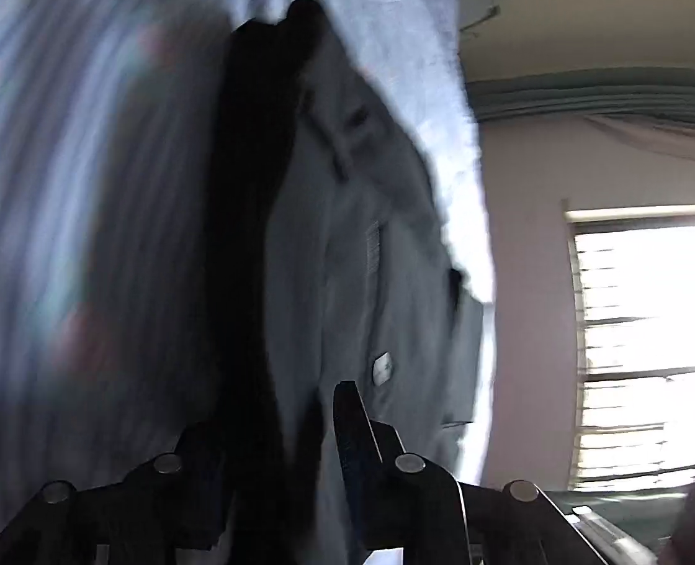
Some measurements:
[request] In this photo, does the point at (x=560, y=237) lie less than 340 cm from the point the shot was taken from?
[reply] yes
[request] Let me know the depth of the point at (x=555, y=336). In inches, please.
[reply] ~66.7 in
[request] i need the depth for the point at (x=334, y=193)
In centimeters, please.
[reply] ~16.6 cm
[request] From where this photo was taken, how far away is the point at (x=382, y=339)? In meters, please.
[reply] ~0.218 m
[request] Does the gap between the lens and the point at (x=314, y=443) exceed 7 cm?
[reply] yes
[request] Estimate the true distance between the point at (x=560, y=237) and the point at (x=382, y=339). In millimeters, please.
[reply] ~1946 mm
